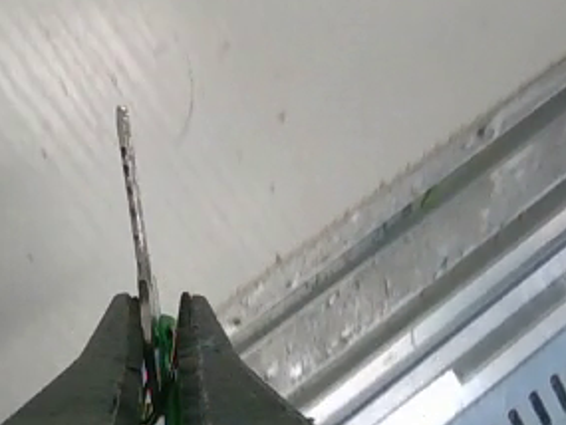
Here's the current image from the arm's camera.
true distance the point at x=414, y=201 to the point at x=209, y=410: 0.204 meters
estimated depth of the point at x=414, y=201: 0.284 meters
the point at x=60, y=340 or the point at x=396, y=281 farther away: The point at x=396, y=281
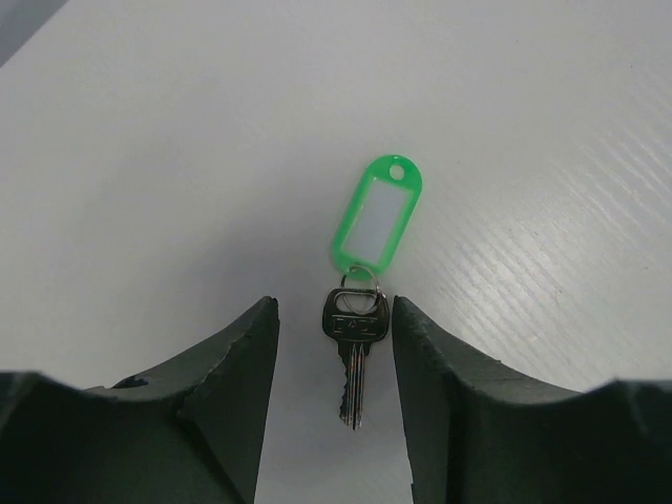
true distance the point at x=112, y=49 to the point at x=588, y=249: 0.202 meters
estimated depth of the point at x=588, y=249: 0.144 meters
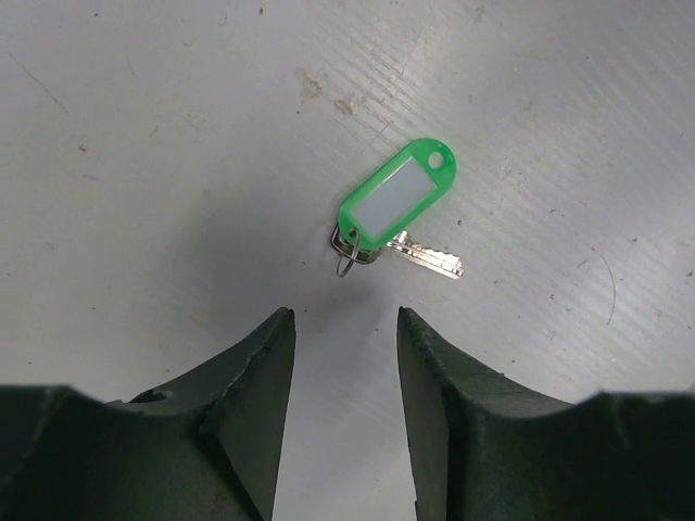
true distance the point at x=326, y=418 to the point at x=48, y=98: 0.155 meters
estimated depth of the point at x=440, y=279: 0.164 meters
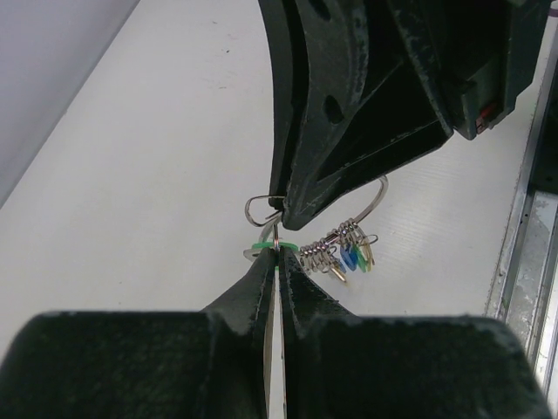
true distance the point at x=519, y=34 to the point at x=452, y=273: 0.312 meters
estimated depth of the point at x=159, y=120: 0.538 meters
